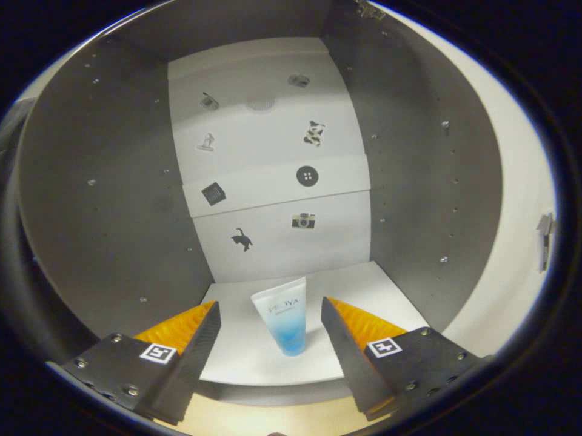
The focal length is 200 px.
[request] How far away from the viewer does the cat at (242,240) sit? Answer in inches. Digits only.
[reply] 14.3
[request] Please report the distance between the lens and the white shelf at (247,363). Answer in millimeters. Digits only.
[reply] 175
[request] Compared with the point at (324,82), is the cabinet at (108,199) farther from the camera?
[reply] No
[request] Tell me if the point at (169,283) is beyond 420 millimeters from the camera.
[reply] No
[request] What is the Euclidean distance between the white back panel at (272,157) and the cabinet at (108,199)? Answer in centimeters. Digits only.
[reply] 26.8
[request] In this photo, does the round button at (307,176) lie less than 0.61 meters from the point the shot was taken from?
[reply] Yes
